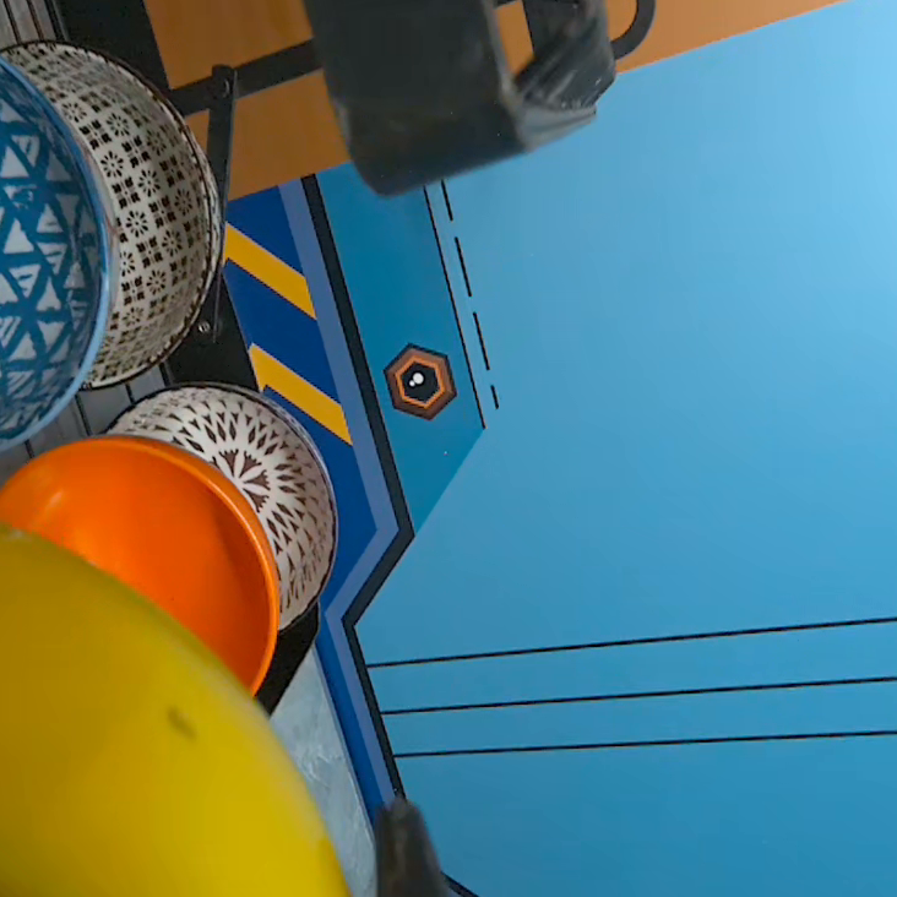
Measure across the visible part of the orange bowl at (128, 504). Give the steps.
Physical size ≈ 9.8 cm
Edge pixels: (44, 454), (277, 609)
Size in pixels = √((277 − 44)² + (609 − 454)²) = 280 px
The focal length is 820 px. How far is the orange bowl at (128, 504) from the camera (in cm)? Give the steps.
Distance from the camera = focal length × physical size ÷ size in pixels = 820 × 9.8 ÷ 280 = 28.7 cm
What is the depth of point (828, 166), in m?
0.428
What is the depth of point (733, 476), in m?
0.488
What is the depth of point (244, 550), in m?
0.302
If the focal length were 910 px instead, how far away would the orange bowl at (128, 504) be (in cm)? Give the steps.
Distance from the camera = focal length × physical size ÷ size in pixels = 910 × 9.8 ÷ 280 = 31.9 cm
